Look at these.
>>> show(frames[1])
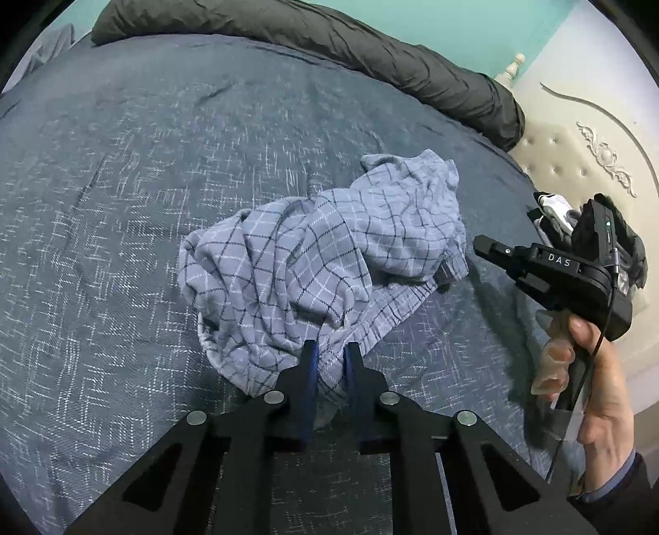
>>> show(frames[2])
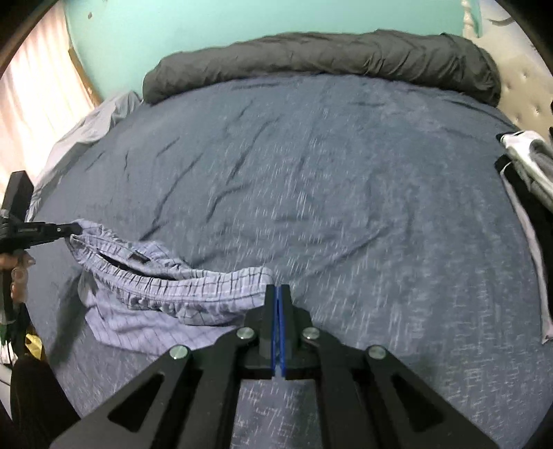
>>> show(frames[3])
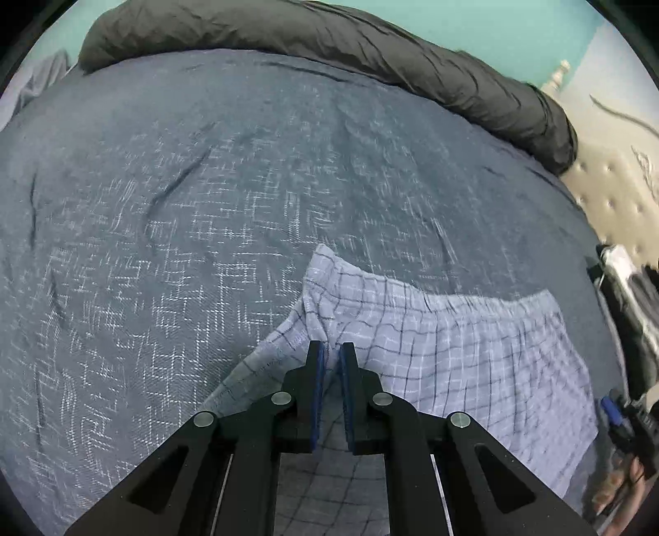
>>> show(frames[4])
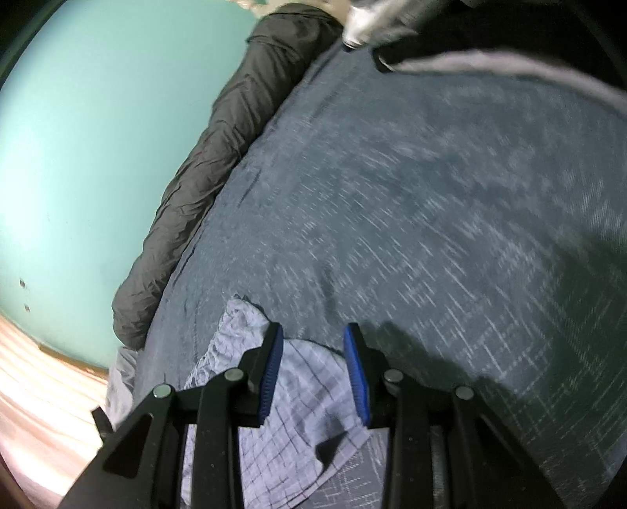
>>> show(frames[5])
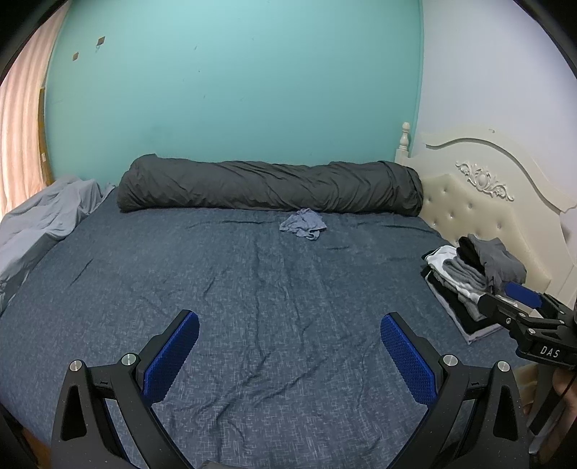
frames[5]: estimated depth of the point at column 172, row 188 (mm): 957
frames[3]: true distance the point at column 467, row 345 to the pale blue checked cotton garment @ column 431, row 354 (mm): 33
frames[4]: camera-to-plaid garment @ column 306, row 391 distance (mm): 157
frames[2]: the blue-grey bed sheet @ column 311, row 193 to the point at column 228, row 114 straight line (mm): 406
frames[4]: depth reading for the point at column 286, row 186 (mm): 330
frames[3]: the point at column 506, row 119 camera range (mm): 534
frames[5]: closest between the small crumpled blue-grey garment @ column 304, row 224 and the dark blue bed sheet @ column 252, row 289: dark blue bed sheet
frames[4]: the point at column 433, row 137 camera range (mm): 144
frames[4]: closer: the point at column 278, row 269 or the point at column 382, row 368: point at column 382, row 368
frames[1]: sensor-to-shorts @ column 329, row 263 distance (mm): 127
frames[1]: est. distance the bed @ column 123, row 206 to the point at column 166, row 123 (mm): 116
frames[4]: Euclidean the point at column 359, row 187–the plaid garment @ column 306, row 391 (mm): 170
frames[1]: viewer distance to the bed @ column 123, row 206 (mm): 126
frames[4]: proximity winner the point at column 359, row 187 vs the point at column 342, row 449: point at column 342, row 449
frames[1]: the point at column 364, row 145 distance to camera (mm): 303
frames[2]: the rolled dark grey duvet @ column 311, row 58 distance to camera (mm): 593
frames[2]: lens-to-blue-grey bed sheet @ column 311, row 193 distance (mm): 281
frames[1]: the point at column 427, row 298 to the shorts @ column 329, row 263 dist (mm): 113
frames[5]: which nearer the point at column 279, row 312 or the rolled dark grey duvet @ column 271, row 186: point at column 279, row 312
